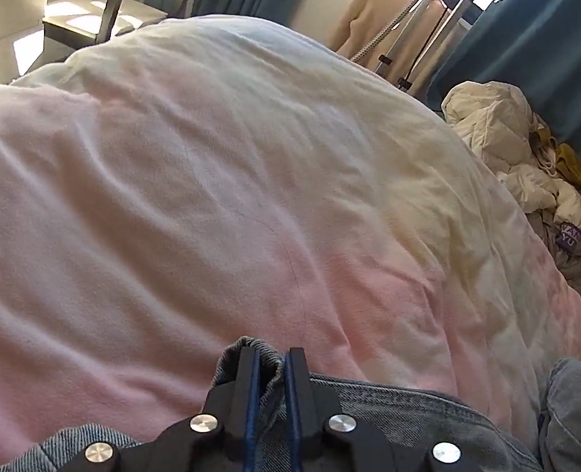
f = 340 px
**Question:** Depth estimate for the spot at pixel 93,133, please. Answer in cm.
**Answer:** Approximately 16.4 cm.

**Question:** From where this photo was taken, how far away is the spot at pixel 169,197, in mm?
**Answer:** Close to 167 mm.

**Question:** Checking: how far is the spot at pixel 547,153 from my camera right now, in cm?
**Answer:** Its depth is about 86.1 cm.

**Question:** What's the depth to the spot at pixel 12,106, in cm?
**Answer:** I'd say 15.0 cm.

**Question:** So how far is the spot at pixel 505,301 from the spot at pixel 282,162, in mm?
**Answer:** About 246 mm apart.

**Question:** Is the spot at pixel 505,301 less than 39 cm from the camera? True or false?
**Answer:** True

